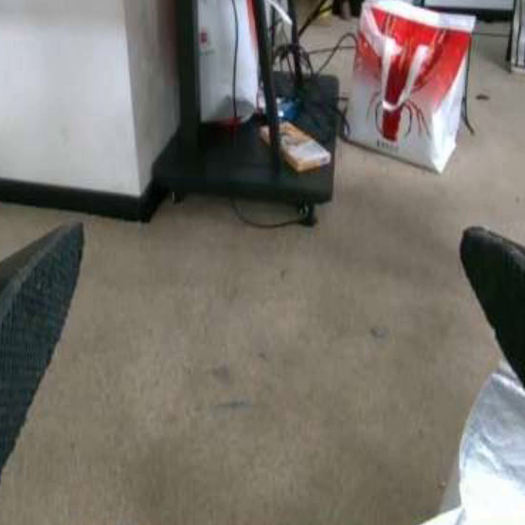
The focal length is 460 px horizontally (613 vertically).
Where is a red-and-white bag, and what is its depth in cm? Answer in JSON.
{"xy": [414, 47], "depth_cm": 116.6}
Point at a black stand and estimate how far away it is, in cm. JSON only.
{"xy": [208, 159], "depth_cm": 111.5}
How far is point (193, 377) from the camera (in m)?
0.734
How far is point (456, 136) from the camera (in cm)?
131.9
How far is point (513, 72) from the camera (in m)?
1.865
